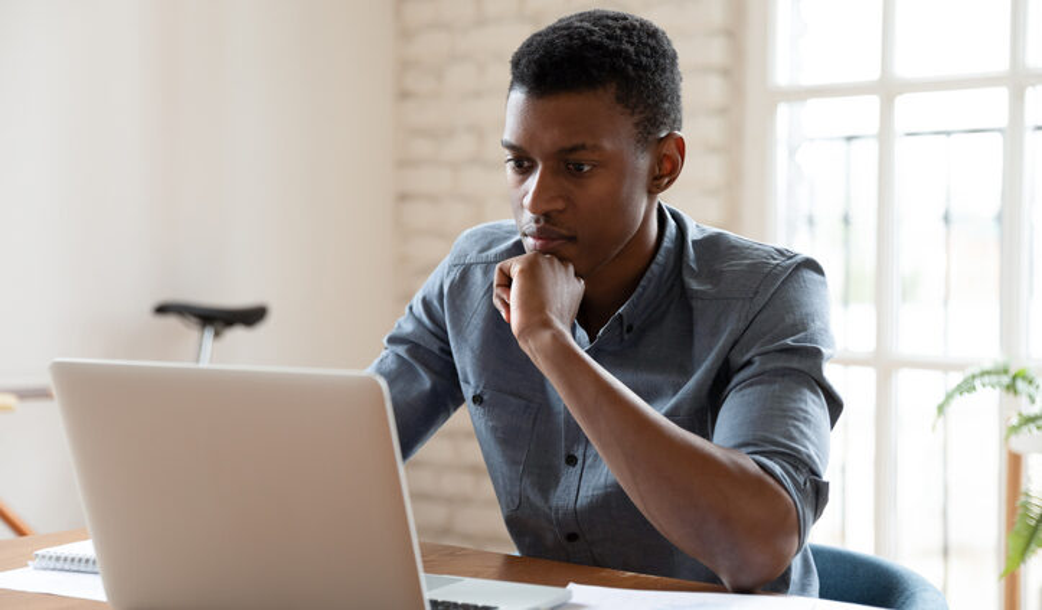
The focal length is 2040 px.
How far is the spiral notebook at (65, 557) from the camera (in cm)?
175.1
